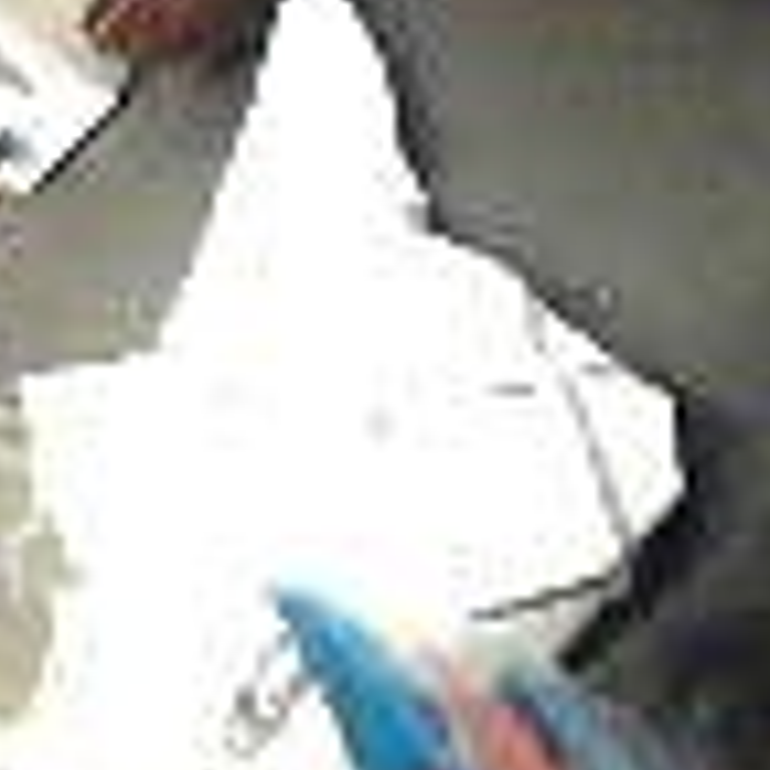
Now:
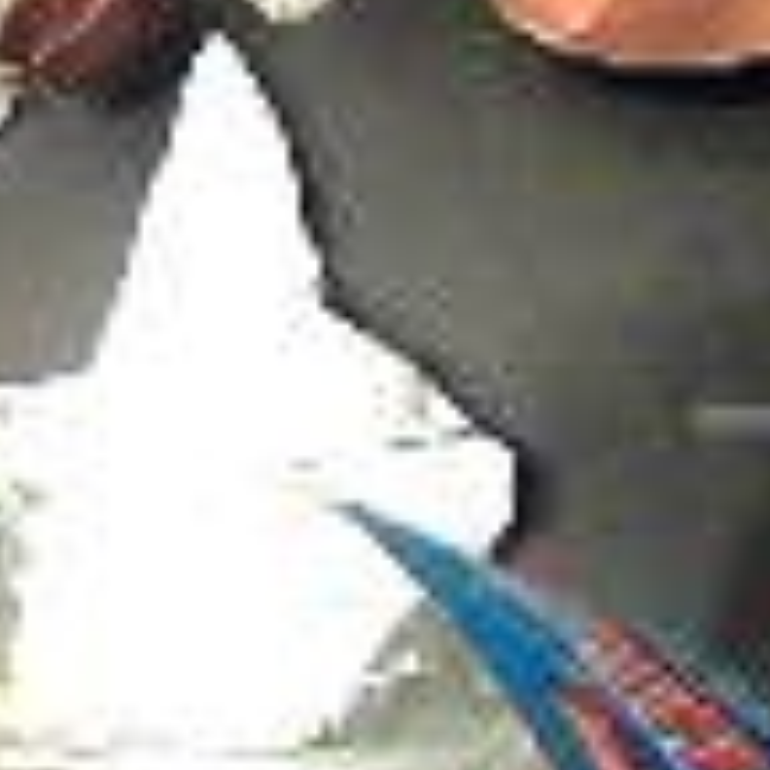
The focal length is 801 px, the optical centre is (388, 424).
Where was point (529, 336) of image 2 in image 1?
[698, 251]
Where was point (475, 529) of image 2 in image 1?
[620, 505]
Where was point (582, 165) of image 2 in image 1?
[749, 30]
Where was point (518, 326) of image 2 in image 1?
[677, 232]
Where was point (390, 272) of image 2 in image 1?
[502, 187]
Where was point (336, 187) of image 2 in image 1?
[441, 99]
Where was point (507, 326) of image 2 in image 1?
[662, 234]
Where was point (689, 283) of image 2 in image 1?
out of view
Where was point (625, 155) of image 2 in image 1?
out of view
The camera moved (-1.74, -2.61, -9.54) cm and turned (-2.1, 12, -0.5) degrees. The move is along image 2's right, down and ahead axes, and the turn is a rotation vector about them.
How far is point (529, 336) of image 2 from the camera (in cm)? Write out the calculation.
In image 1: (698, 251)
Lens distortion: too large to triangulate
Depth ~ 34.4 cm
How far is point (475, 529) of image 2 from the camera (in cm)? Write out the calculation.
In image 1: (620, 505)
Lens distortion: small
Without the rotation = (620, 505) rotated by (2.1, -12, 0.5) degrees = (445, 474)
Disparity in y = 474 - 529 = -55 px
Pixels from centre = 474 - 424 = 50 px
Depth = (focal length * move down - pixels from centre * move ahead) / disparity = (801 * (-2.61) - 50 * (-9.54)) / (-55) = (-2090.61 - (-477)) / (-55) = -1613.61 / (-55) = 29.3 cm
